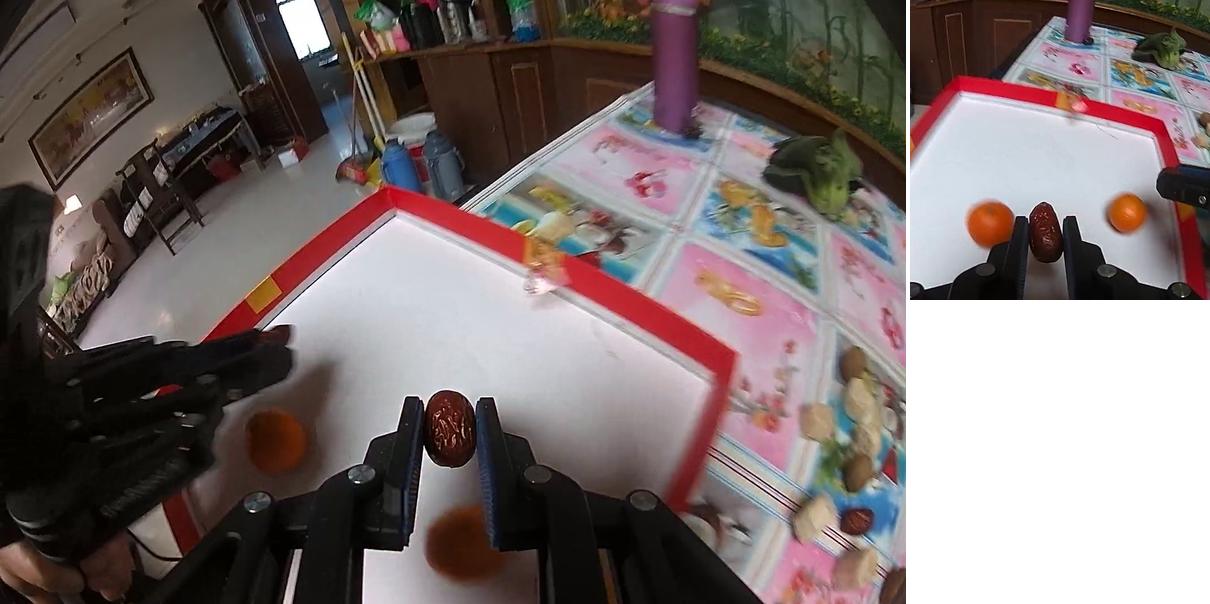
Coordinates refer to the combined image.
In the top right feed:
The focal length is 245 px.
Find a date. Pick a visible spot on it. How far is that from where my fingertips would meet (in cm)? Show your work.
Where the fingertips would meet: at (1043, 227), depth: about 13.1 cm
Date: at (1044, 237), depth: about 11.2 cm
Ahead = object depth - fingertip depth = 11.2 - 13.1 = -1.9 cm
Right of the fingertips: about 0.1 cm
Down from the fingertips: about 0.0 cm
Total distance = sqrt(ahead^2 + right^2 + down^2) = sqrt((-1.9)^2 + 0.1^2 + 0.0^2) = 1.9 cm
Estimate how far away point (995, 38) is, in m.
1.316
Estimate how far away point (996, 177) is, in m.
0.212
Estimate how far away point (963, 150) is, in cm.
22.9
